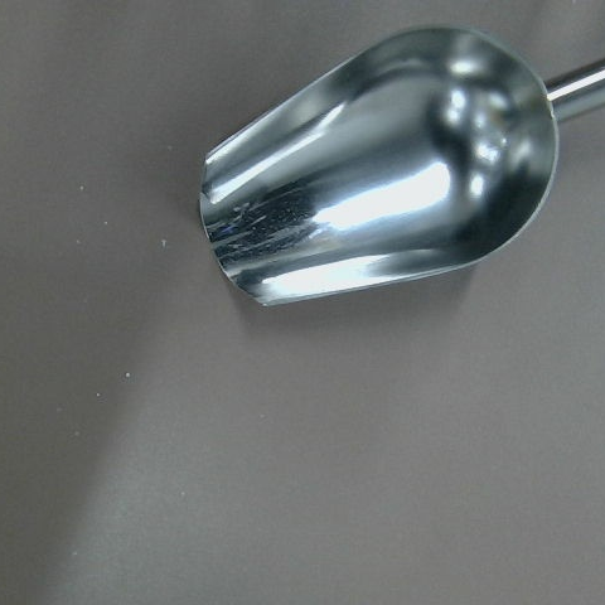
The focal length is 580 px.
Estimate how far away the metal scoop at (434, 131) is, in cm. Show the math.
Real size ≈ 9.6 cm
Edge pixels: (384, 39), (499, 247)
Size in pixels = √((499 − 384)² + (247 − 39)²) = 238 px
Depth = focal length × real size ÷ size in pixels = 580 × 9.6 ÷ 238 = 23.4 cm
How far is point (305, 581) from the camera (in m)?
0.276
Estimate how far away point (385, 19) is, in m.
0.269
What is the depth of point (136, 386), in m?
0.267
